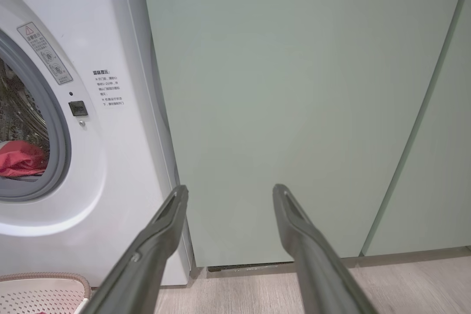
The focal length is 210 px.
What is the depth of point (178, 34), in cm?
28.2
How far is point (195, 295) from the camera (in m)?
0.580
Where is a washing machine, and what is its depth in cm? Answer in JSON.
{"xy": [55, 87], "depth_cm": 31.5}
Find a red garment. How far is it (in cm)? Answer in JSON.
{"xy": [16, 157], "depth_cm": 46.0}
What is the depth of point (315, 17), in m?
0.278
